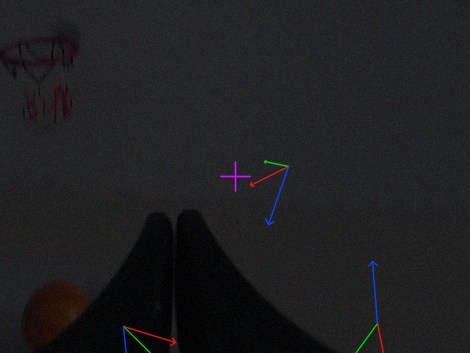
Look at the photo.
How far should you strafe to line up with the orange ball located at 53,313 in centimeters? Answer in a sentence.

The left/right gap between the gripper fingers and the orange ball located at 53,313 measures 9.7cm left.

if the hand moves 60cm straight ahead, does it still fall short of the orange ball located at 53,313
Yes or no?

no

